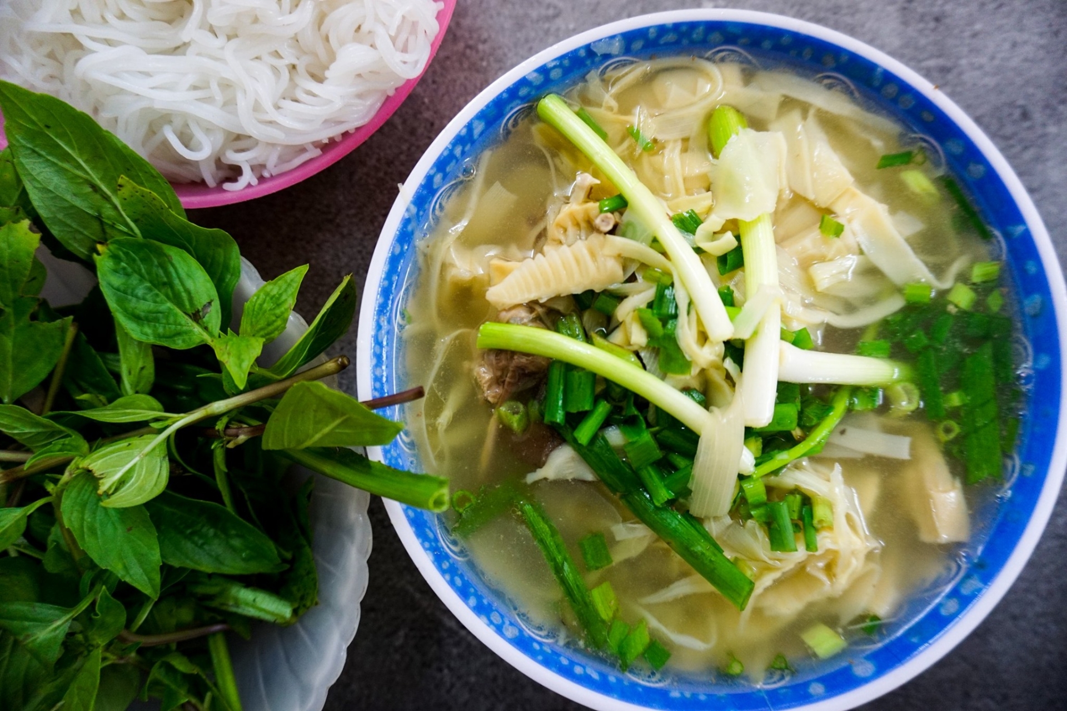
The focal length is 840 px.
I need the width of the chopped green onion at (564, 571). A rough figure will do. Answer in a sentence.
It measures about 8 mm.
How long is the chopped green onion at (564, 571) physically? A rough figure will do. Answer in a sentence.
That's around 56 mm.
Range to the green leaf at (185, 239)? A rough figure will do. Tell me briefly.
236 mm from the camera.
